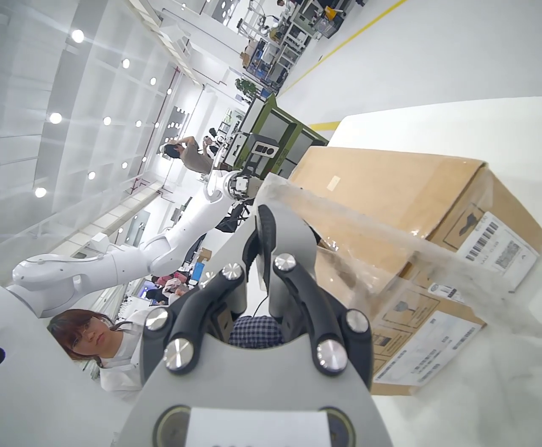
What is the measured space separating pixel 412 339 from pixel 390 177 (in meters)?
0.153

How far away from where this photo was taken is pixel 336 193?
0.258 meters

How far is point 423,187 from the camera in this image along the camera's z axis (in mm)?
153

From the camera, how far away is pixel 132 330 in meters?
0.894

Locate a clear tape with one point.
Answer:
(363,237)

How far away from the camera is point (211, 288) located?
7.7 centimetres

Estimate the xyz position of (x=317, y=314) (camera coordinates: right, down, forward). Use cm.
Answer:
(1.9, 3.3, 6.6)

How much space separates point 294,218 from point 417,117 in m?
0.450

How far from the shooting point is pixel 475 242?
0.138 metres

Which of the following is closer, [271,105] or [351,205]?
[351,205]

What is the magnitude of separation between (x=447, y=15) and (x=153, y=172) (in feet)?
22.885

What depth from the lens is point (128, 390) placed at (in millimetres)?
787

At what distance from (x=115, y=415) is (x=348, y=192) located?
0.545 metres

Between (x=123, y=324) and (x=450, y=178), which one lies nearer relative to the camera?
(x=450, y=178)

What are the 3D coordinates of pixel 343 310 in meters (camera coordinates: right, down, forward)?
(0.031, 0.036, 0.074)

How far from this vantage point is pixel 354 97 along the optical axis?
6.644 ft

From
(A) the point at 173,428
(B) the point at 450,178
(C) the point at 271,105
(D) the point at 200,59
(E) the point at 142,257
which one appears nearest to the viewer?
(A) the point at 173,428

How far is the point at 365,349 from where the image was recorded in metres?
0.060
